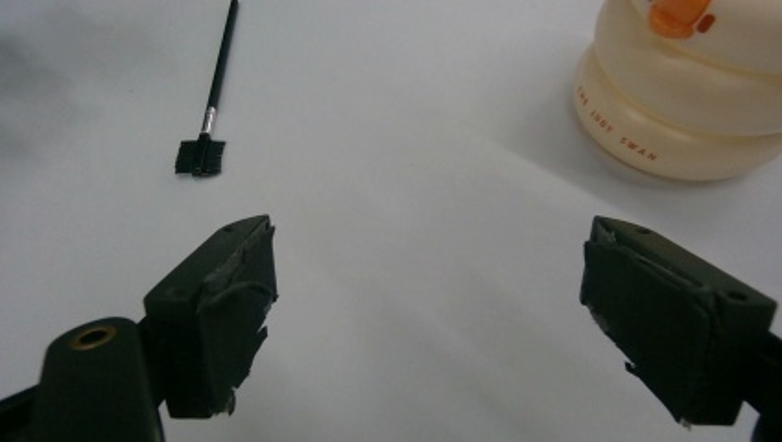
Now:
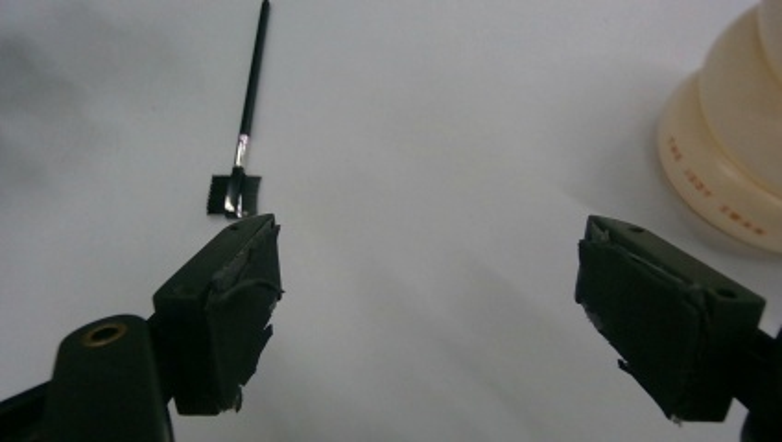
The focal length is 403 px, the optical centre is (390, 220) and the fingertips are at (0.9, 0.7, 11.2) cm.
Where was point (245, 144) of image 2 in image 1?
[212, 114]
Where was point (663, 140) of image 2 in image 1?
[576, 97]
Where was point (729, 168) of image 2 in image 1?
[631, 110]
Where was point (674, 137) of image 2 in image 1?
[583, 89]
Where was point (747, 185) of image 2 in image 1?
[647, 121]
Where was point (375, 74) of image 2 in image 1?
[330, 56]
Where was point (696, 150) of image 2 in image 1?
[599, 96]
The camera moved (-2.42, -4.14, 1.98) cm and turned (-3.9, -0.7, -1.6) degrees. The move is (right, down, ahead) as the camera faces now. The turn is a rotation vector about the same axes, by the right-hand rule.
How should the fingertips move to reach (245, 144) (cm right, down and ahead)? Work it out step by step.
Same point in image 1: (212, 114)
Lens distortion: small
Corrected for the turn = (212, 114) rotated by (3.9, 0.7, 1.6) degrees = (218, 80)
Shift in y = 80 - 144 = -64 px
Pixels from centre = 80 - 220 = -140 px
Depth = (focal length * move down - pixels from centre * move ahead) / shift = (403 * (-4.14) - (-140) * 1.98) / (-64) = (-1668.42 - (-277.2)) / (-64) = -1391.22 / (-64) = 21.7 cm
Right of the camera = (x - centre x) * depth / focal length = (245 - 390) * 21.7 / 403 = -7.8 cm
Down from the camera = (y - centre y) * depth / focal length = (144 - 220) * 21.7 / 403 = -4.1 cm
Offset = (right, down, depth) - fingertips = (-7.8, -4.1, 21.7) - (0.9, 0.7, 11.2) = (-8.7, -4.8, 10.5) cm
Is that point where the fingertips would close? no
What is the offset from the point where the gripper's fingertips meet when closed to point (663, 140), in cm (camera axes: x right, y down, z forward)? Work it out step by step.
Same point in image 1: (576, 97)
Lens distortion: small
Corrected for the turn = (576, 97) rotated by (3.9, 0.7, 1.6) degrees = (590, 71)
Shift in x = 590 - 663 = -73 px
Pixels from centre = 590 - 390 = 200 px
Depth = (focal length * move right - pixels from centre * move ahead) / shift = (403 * (-2.42) - 200 * 1.98) / (-73) = (-975.26 - 396) / (-73) = -1371.26 / (-73) = 18.8 cm
Right of the camera ≈ 12.9 cm
Down from the camera ≈ -3.8 cm
Offset = (right, down, depth) - fingertips = (12.9, -3.8, 18.8) - (0.9, 0.7, 11.2) = (12.0, -4.5, 7.6) cm
Is that point where the fingertips would close? no
